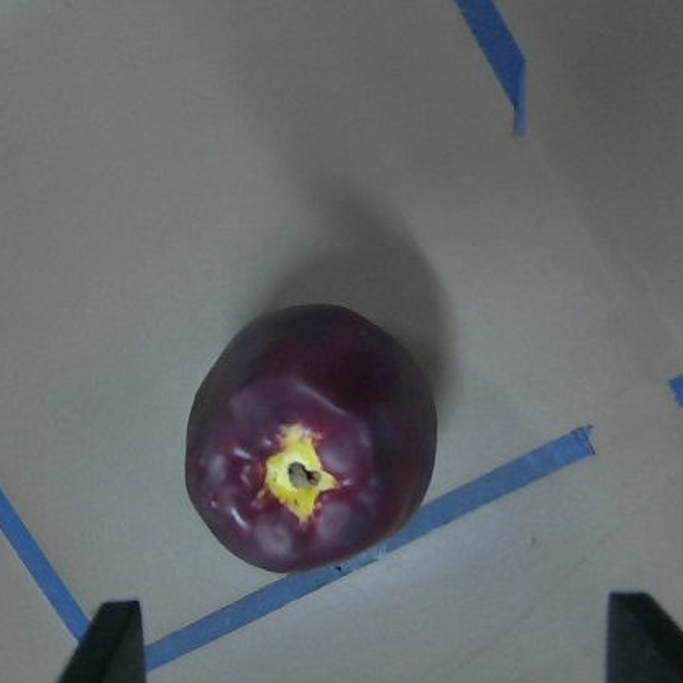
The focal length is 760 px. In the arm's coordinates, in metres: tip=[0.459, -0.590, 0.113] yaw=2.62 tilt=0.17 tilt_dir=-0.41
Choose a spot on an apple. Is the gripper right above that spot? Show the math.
Apple: pixel (312, 429)
Spot straight below the gripper: (386, 533)
Offset right in the image ≈ -0.018 m
Offset up in the image ≈ 0.030 m
Image right, in the arm's axes = (cos(yaw), sin(yaw)) = (cos(2.62), sin(2.62)) = (-0.867, 0.498)
Image up, in the arm's axes = (-sin(yaw), cos(yaw)) = (-0.498, -0.867)
Move = offset right × image right + offset up × image up = -0.018 × (-0.867, 0.498) + 0.030 × (-0.498, -0.867) = (0.001, -0.035) m
Target = tip + move = (0.459, -0.590) + (0.001, -0.035) = (0.460, -0.625) m
Distance to move = √(0.001² + (-0.035)²) = 0.035 m
Lined up (within 0.02 m)? 0.035 ≥ 0.02, so no
